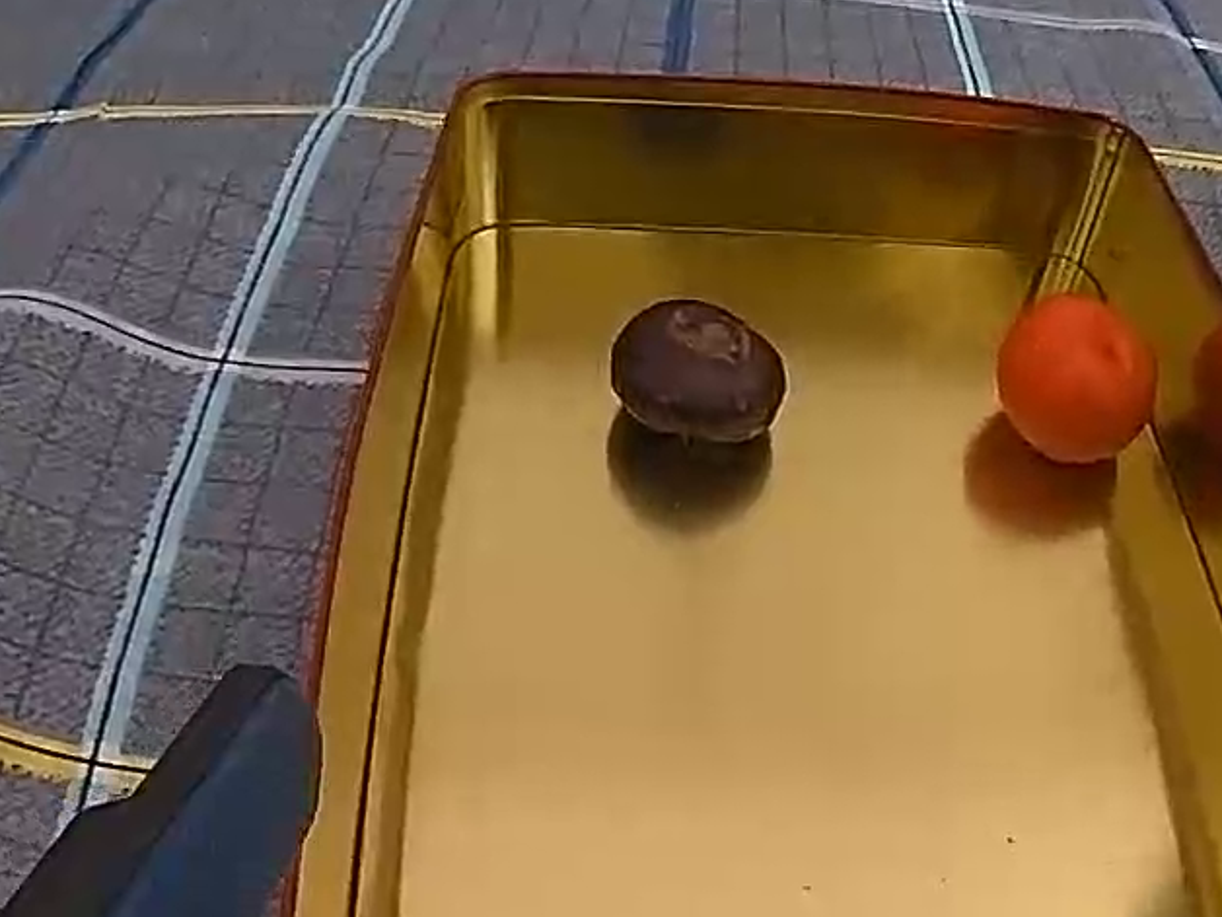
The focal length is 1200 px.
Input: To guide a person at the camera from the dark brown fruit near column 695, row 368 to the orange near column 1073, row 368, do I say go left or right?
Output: Right.
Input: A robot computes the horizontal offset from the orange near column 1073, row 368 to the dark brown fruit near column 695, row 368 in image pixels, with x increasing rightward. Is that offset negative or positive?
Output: Negative.
